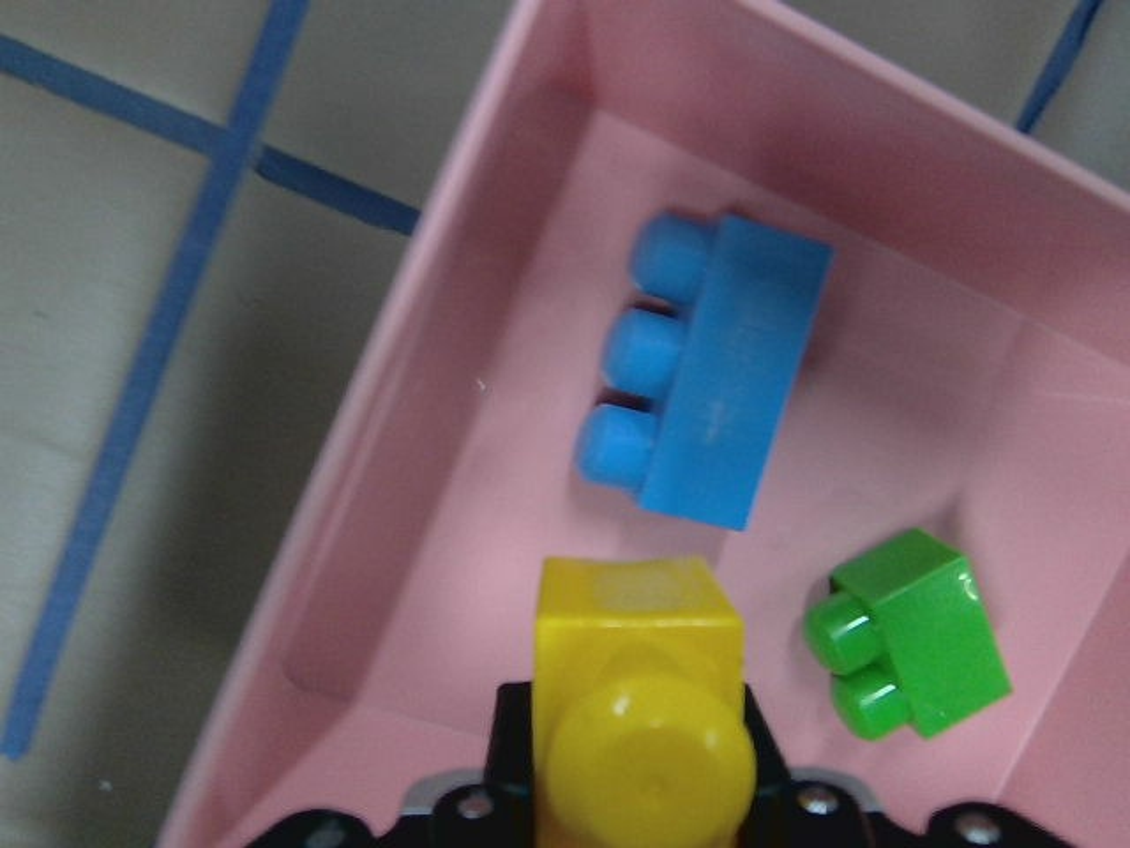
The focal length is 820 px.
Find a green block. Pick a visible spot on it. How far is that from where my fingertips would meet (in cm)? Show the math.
Where the fingertips would meet: pixel (633, 721), depth ≈ 16.0 cm
Green block: pixel (904, 640), depth ≈ 28.8 cm
Forward = object depth - fingertip depth = 28.8 - 16.0 = 12.8 cm
Right of the fingertips ≈ 10.5 cm
Down from the fingertips ≈ 1.7 cm
Straight-line distance = √(forward² + right² + down²) = √(12.8² + 10.5² + 1.7²) = 16.6 cm
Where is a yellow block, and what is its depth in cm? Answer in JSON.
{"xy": [645, 764], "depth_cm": 10.8}
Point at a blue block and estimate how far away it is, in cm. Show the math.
Position in the image: (712, 366)
Edges: (657, 512), (743, 219)
Size in the image = √((743 - 657)² + (512 - 219)²) = 305 px
Real size ≈ 9.4 cm
Depth = focal length · real size / size in the image = 820 · 9.4 / 305 = 25.3 cm
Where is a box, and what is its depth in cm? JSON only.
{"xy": [959, 410], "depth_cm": 30.9}
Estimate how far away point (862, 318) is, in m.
0.295
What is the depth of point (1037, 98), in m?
0.293
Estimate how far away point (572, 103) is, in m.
0.263
